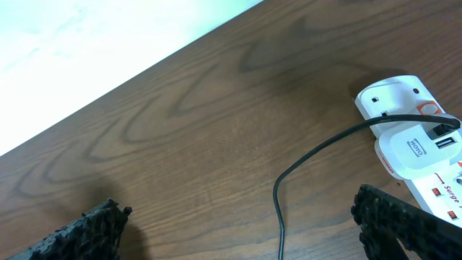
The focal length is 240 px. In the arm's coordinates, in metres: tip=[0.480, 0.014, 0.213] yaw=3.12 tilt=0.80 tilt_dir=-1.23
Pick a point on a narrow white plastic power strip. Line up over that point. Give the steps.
Narrow white plastic power strip: at (397, 96)
Where the gripper would land: (289, 207)
Offset right in the image ≈ 0.127 m
Offset up in the image ≈ 0.116 m
Image right, in the arm's axes = (cos(yaw), sin(yaw)) = (cos(3.12), sin(3.12)) = (-1.000, 0.022)
Image up, in the arm's axes = (-sin(yaw), cos(yaw)) = (-0.022, -1.000)
Move = offset right × image right + offset up × image up = 0.127 × (-1.000, 0.022) + 0.116 × (-0.022, -1.000) = (-0.130, -0.113) m
Goal = tip + move = (0.480, 0.014) + (-0.130, -0.113) = (0.350, -0.099) m
Length of the move = √((-0.130)² + (-0.113)²) = 0.172 m
Lined up before the move (within 0.02 m)? 0.172 ≥ 0.02, so no
